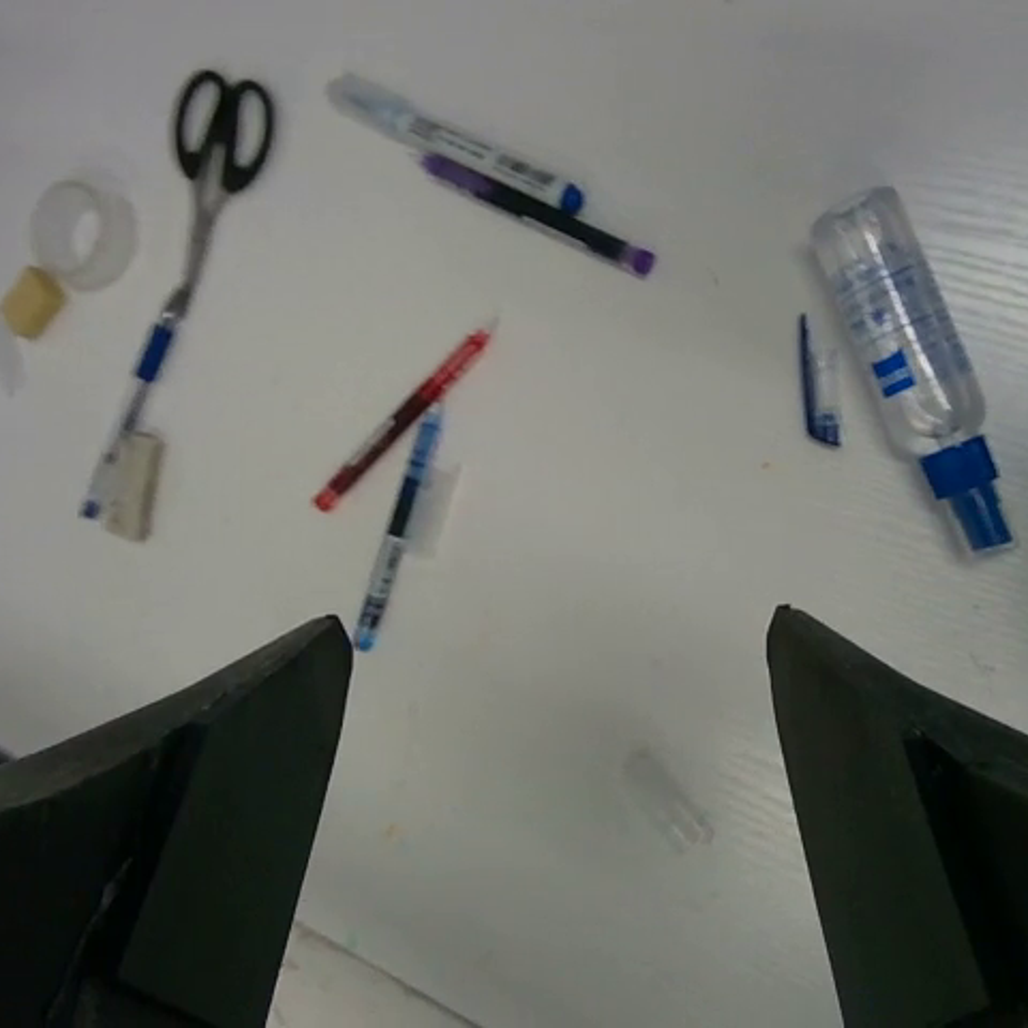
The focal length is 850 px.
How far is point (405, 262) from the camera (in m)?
0.372
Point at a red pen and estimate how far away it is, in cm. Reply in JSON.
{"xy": [476, 343], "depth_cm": 35.9}
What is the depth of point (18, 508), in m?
0.470
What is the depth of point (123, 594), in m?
0.447
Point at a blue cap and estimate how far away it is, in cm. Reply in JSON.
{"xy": [960, 472], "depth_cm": 27.7}
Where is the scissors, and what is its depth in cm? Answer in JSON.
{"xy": [213, 155], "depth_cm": 40.3}
